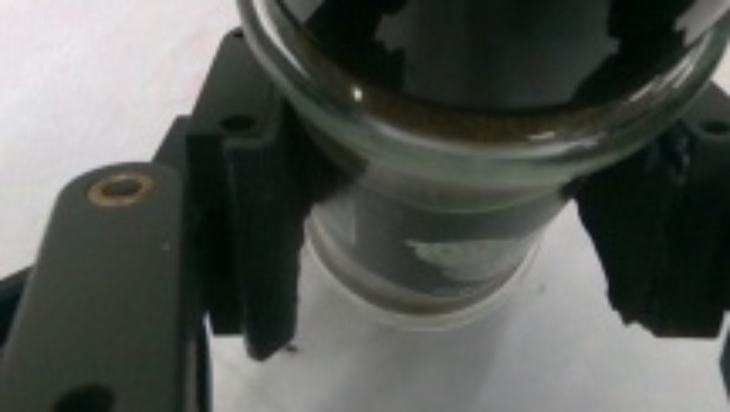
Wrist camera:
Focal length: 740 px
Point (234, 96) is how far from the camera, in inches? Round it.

3 in

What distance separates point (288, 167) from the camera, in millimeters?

76 mm

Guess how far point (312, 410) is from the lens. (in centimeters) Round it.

14 cm

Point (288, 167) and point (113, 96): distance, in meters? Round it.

0.09 m

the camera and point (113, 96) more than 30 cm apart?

No

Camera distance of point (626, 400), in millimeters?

138 mm

